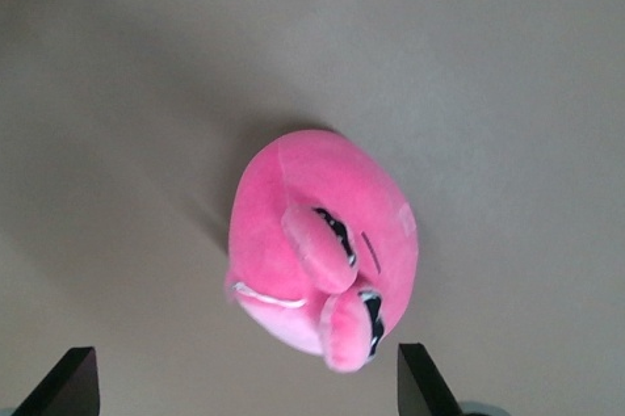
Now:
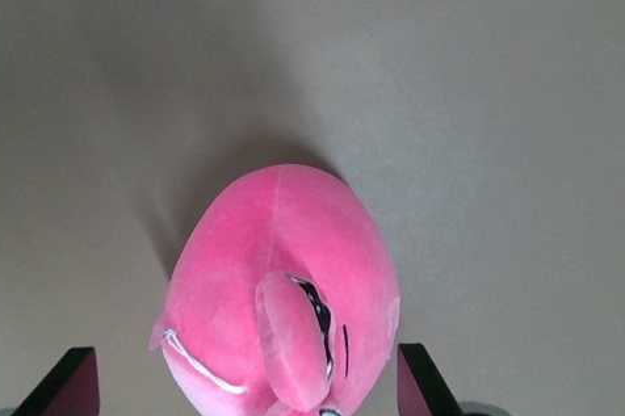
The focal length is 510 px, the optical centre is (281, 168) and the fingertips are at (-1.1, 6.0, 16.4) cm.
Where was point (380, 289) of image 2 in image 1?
[384, 199]
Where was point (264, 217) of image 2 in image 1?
[276, 176]
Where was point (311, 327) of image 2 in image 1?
[325, 231]
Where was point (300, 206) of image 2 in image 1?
[300, 159]
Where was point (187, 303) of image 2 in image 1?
[243, 259]
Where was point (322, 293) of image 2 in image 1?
[335, 213]
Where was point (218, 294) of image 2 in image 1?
[262, 242]
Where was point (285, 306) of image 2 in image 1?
[301, 222]
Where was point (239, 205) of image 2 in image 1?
[257, 175]
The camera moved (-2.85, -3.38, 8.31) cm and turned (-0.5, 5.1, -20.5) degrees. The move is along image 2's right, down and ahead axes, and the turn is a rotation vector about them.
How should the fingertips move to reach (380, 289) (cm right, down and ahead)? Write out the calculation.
Same point in image 1: (384, 199)
Lens distortion: small
Without the rotation = (384, 199) rotated by (0.5, -5.1, 20.5) degrees = (322, 220)
Disparity in y = 220 - 289 = -69 px
Pixels from centre = 220 - 168 = 52 px
Depth = (focal length × move down - pixels from centre × move ahead) / disparity = (510 × (-3.38) - 52 × 8.31) / (-69) = (-1723.8 - 432.12) / (-69) = -2155.92 / (-69) = 31.2 cm
Right of the camera = (x - centre x) × depth / focal length = (380 - 281) × 31.2 / 510 = 6.1 cm
Down from the camera = (y - centre y) × depth / focal length = (289 - 168) × 31.2 / 510 = 7.4 cm
Offset = (right, down, depth) - fingertips = (6.1, 7.4, 31.2) - (-1.1, 6.0, 16.4) = (7.2, 1.4, 14.8) cm
Between the fingers? no
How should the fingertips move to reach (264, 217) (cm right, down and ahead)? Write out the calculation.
Same point in image 1: (276, 176)
Lens distortion: small
Without the rotation = (276, 176) rotated by (0.5, -5.1, 20.5) degrees = (230, 161)
Disparity in y = 161 - 217 = -56 px
Pixels from centre = 161 - 168 = -7 px
Depth = (focal length × move down - pixels from centre × move ahead) / disparity = (510 × (-3.38) - (-7) × 8.31) / (-56) = (-1723.8 - (-58.17)) / (-56) = -1665.63 / (-56) = 29.7 cm
Right of the camera = (x - centre x) × depth / focal length = (264 - 281) × 29.7 / 510 = -1.0 cm
Down from the camera = (y - centre y) × depth / focal length = (217 - 168) × 29.7 / 510 = 2.9 cm
Offset = (right, down, depth) - fingertips = (-1.0, 2.9, 29.7) - (-1.1, 6.0, 16.4) = (0.1, -3.1, 13.3) cm
Between the fingers? no
